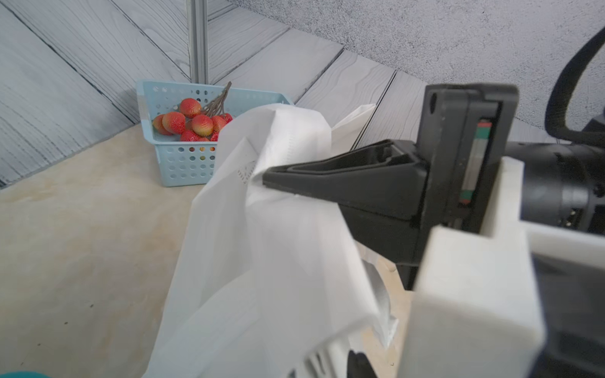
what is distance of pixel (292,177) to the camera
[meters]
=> 0.120
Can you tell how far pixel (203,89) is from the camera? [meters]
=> 0.557
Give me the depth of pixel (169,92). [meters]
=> 0.525
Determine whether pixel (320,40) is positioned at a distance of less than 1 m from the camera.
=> Yes.
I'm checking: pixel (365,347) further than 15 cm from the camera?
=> Yes.
